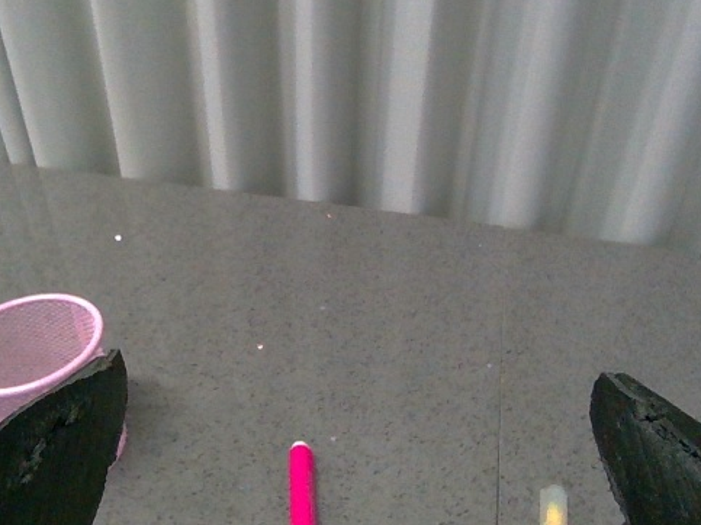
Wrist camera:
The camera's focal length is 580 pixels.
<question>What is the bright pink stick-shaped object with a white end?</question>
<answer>A pen or marker</answer>
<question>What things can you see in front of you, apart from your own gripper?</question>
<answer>A mesh holder, a pen or marker, a yellow-and-clear tipped item, a curtain</answer>
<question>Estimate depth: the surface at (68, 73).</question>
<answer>About 28.1 inches</answer>
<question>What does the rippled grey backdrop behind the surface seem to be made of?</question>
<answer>Fabric</answer>
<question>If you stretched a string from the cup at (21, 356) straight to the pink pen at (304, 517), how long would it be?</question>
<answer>About 8.4 inches</answer>
